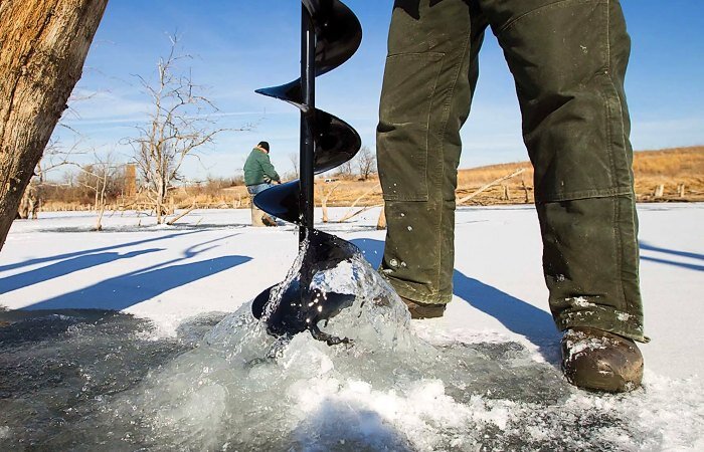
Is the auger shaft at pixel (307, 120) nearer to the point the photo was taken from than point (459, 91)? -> Yes.
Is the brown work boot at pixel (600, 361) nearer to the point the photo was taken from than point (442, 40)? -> Yes.
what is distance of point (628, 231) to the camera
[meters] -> 1.056 meters.
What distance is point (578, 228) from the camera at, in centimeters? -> 108.3 centimeters.
